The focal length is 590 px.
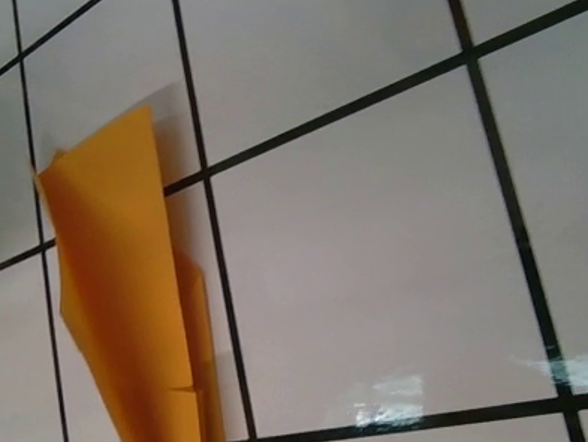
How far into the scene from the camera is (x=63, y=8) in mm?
281

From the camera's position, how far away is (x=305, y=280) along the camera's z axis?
0.197 metres

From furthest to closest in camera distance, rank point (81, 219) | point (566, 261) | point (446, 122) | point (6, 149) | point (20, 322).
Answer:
point (6, 149), point (20, 322), point (81, 219), point (446, 122), point (566, 261)

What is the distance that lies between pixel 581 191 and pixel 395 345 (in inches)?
2.59

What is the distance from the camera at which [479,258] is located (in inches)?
6.71

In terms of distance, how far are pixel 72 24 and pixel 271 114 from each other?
0.413ft

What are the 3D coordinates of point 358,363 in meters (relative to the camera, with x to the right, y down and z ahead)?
(0.020, 0.045, 0.184)

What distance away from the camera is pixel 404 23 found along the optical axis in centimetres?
19.2

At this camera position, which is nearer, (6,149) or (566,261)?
(566,261)

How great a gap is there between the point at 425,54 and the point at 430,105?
16mm

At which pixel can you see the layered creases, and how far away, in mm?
(147, 358), 221 mm

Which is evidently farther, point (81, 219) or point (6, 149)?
point (6, 149)

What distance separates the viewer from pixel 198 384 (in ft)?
0.696

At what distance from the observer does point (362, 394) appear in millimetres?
182

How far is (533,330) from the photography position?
161 millimetres

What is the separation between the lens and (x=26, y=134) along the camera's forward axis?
0.935 feet

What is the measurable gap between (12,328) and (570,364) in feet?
0.787

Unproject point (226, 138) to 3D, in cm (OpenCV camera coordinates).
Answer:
(-2.5, -3.0, 22.1)
